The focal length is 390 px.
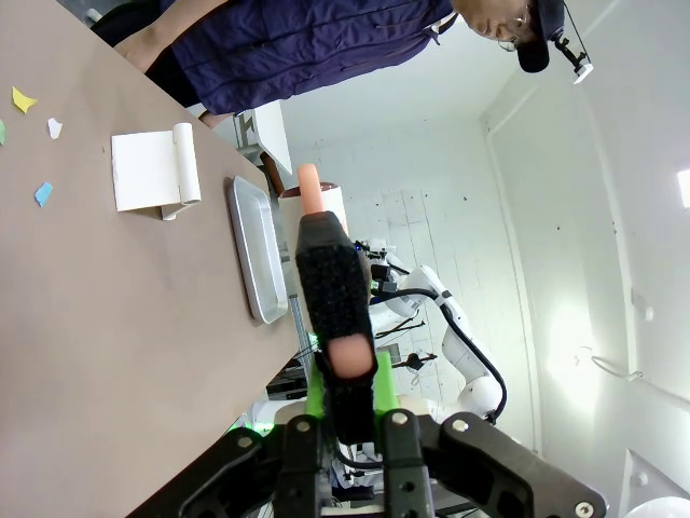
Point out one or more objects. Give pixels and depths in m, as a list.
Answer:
- lint roller (322, 275): 0.118 m

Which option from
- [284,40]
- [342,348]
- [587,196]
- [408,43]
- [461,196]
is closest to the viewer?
[342,348]

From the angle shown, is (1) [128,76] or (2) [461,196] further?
(2) [461,196]

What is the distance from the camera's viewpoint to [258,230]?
3.475 ft

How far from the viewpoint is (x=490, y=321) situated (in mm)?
3995

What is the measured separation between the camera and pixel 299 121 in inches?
144.30

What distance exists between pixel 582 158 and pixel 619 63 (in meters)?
0.82

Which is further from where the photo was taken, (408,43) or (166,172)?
(408,43)

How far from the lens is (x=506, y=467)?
0.09 m

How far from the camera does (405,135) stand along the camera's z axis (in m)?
4.05

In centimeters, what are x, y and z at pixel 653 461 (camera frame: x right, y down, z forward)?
(198.4, 120.2, 180.4)

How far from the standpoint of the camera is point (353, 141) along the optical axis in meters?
4.10

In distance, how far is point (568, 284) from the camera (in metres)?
2.92

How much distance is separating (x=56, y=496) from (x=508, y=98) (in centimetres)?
394.6

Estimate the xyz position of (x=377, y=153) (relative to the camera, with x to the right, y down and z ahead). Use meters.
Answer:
(0.275, -1.358, 4.081)

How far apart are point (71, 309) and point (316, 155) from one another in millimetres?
4067

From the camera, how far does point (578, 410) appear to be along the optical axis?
2.92 m

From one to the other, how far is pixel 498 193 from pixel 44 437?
4318 millimetres
